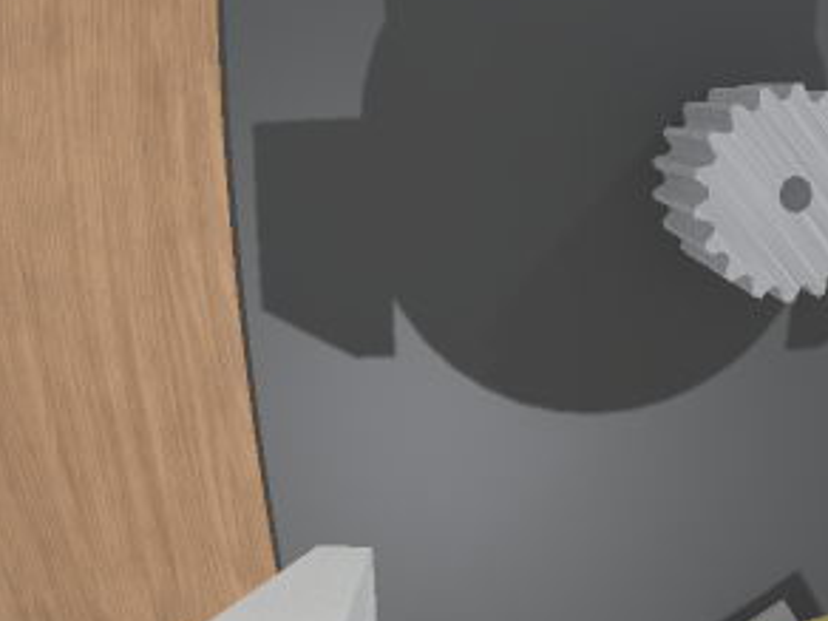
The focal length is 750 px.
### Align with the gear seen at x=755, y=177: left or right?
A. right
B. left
A.

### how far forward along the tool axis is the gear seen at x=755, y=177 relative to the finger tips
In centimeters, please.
2.9cm

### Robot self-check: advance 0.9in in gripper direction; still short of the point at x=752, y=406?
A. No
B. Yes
B.

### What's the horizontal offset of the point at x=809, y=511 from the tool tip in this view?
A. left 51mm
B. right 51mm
B.

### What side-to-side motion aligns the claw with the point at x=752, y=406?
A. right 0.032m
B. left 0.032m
A.

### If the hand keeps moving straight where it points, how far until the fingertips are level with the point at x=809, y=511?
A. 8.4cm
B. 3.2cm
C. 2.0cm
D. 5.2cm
D.

